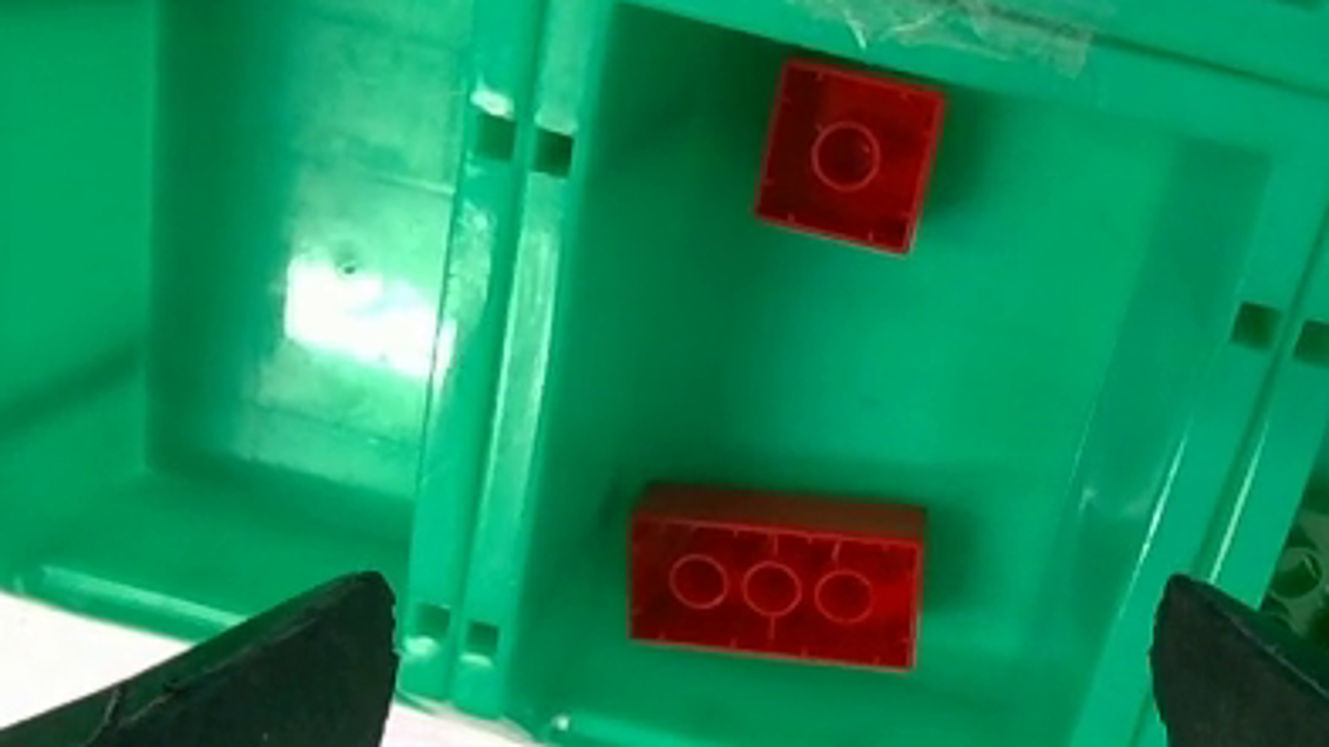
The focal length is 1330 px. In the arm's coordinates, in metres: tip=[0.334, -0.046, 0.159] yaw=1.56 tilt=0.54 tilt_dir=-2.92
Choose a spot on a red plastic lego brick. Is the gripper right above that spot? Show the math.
Red plastic lego brick: at (776, 576)
Spot straight below the gripper: (892, 297)
Gap right in the image ≈ -0.023 m
Gap up in the image ≈ -0.058 m
Image right, in the arm's axes = (cos(yaw), sin(yaw)) = (cos(1.56), sin(1.56)) = (0.011, 1.000)
Image up, in the arm's axes = (-sin(yaw), cos(yaw)) = (-1.000, 0.011)
Move = gap right × image right + gap up × image up = -0.023 × (0.011, 1.000) + (-0.058) × (-1.000, 0.011) = (0.058, -0.024) m
Target = tip + move = (0.334, -0.046) + (0.058, -0.024) = (0.392, -0.070) m
Distance to move = √(0.058² + (-0.024)²) = 0.063 m
Lined up (within 0.02 m)? 0.063 ≥ 0.02, so no
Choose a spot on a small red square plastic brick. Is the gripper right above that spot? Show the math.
Small red square plastic brick: at (850, 143)
Spot straight below the gripper: (892, 297)
Gap right in the image ≈ -0.007 m
Gap up in the image ≈ 0.035 m
Image right, in the arm's axes = (cos(yaw), sin(yaw)) = (cos(1.56), sin(1.56)) = (0.011, 1.000)
Image up, in the arm's axes = (-sin(yaw), cos(yaw)) = (-1.000, 0.011)
Move = gap right × image right + gap up × image up = -0.007 × (0.011, 1.000) + 0.035 × (-1.000, 0.011) = (-0.035, -0.007) m
Target = tip + move = (0.334, -0.046) + (-0.035, -0.007) = (0.299, -0.053) m
Distance to move = √((-0.035)² + (-0.007)²) = 0.036 m
Lined up (within 0.02 m)? 0.036 ≥ 0.02, so no
